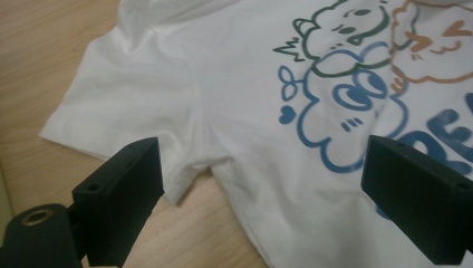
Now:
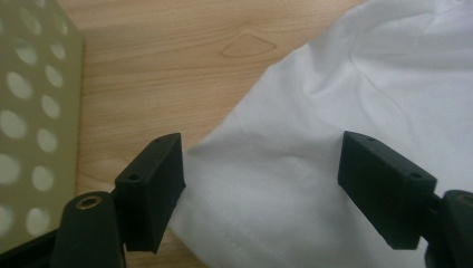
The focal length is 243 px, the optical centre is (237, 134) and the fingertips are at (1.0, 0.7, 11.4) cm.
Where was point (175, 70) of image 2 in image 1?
[46, 69]
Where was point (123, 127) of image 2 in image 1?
[19, 111]
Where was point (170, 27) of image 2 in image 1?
[36, 46]
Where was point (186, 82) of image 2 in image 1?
[55, 73]
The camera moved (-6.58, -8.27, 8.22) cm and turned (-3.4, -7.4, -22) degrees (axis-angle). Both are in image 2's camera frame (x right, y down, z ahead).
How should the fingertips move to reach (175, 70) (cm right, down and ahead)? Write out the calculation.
In image 1: (46, 69)
Lens distortion: small
Corrected for the turn = (46, 69) rotated by (3.4, 7.4, 22) degrees = (125, 1)
Disparity in y = 1 − 70 = -69 px
Pixels from centre = 1 − 134 = -133 px
Depth = (focal length × move down − pixels from centre × move ahead) ÷ disparity = (243 × (-8.27) − (-133) × 8.22) ÷ (-69) = (-2009.61 − (-1093.26)) ÷ (-69) = -916.35 ÷ (-69) = 13.3 cm
Right of the camera = (x − centre x) × depth ÷ focal length = (175 − 237) × 13.3 ÷ 243 = -3.4 cm
Down from the camera = (y − centre y) × depth ÷ focal length = (70 − 134) × 13.3 ÷ 243 = -3.5 cm
From the fingertips = (right, down, depth) − fingertips = (-3.4, -3.5, 13.3) − (1.0, 0.7, 11.4) = (-4.4, -4.2, 1.9) cm
Would closing now pinch that exact spot? no
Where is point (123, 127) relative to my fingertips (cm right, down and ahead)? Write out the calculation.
In image 1: (19, 111)
Lens distortion: small
Corrected for the turn = (19, 111) rotated by (3.4, 7.4, 22) degrees = (91, 31)
Disparity in y = 31 − 127 = -96 px
Pixels from centre = 31 − 134 = -103 px
Depth = (focal length × move down − pixels from centre × move ahead) ÷ disparity = (243 × (-8.27) − (-103) × 8.22) ÷ (-96) = (-2009.61 − (-846.66)) ÷ (-96) = -1162.95 ÷ (-96) = 12.1 cm
Right of the camera = (x − centre x) × depth ÷ focal length = (123 − 237) × 12.1 ÷ 243 = -5.7 cm
Down from the camera = (y − centre y) × depth ÷ focal length = (127 − 134) × 12.1 ÷ 243 = -0.3 cm
From the fingertips = (right, down, depth) − fingertips = (-5.7, -0.3, 12.1) − (1.0, 0.7, 11.4) = (-6.7, -1.0, 0.7) cm
Would closing now pinch that exact spot? no
